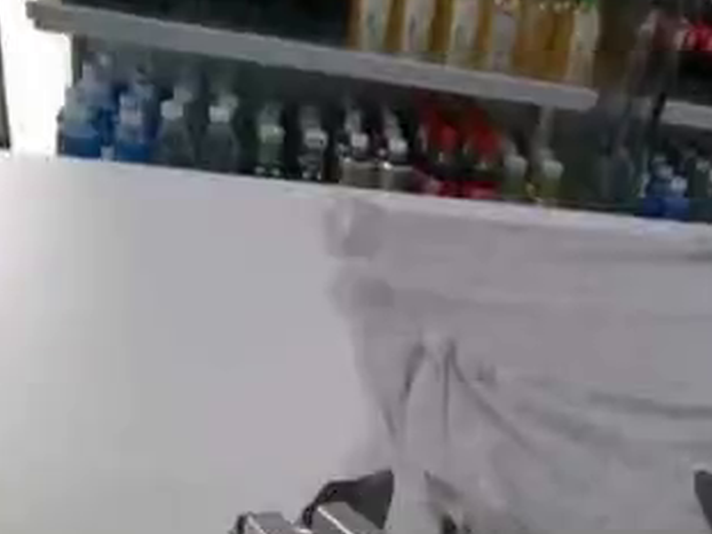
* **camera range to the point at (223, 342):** 38 cm.
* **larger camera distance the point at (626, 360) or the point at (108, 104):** The point at (108, 104).
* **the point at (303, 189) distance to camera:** 56 cm.
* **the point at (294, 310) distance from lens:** 41 cm.
